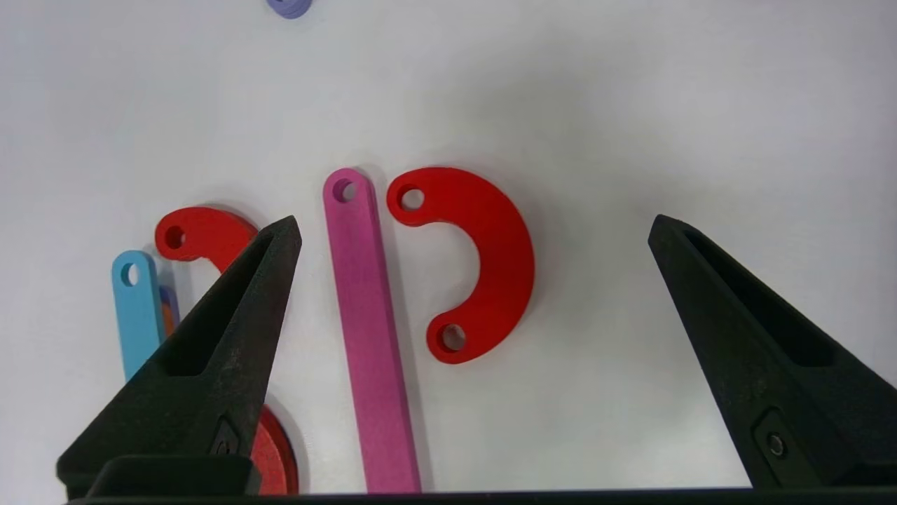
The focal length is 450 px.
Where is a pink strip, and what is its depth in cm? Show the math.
Position in the image: (353, 223)
Edges: (344, 336), (394, 328)
Apparent size = √((394 - 344)² + (336 - 328)²) = 51 px
Physical size ≈ 1.9 cm
Distance = focal length × physical size / apparent size = 450 × 1.9 / 51 = 16.8 cm
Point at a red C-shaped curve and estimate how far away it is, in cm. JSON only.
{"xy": [465, 202], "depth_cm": 15.3}
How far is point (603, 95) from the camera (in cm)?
14.9
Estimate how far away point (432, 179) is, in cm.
15.6
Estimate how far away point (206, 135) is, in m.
0.191
